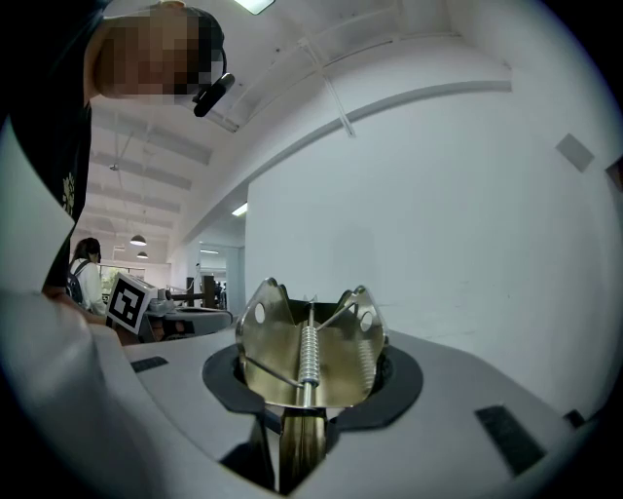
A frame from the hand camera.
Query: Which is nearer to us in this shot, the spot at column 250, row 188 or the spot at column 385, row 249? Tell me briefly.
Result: Should be the spot at column 385, row 249.
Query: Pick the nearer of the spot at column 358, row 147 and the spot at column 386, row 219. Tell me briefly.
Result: The spot at column 386, row 219, by the look of it.
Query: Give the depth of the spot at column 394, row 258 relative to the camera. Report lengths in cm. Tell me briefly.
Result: The camera is 58.2 cm from the spot at column 394, row 258.
